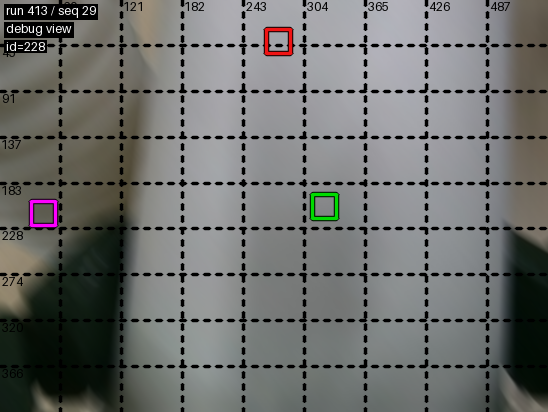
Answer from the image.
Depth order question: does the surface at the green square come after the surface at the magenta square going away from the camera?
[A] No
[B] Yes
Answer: A
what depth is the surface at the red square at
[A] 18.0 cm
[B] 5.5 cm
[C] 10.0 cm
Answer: B
